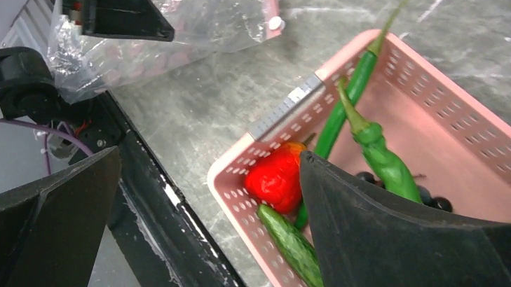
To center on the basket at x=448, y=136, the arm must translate right.
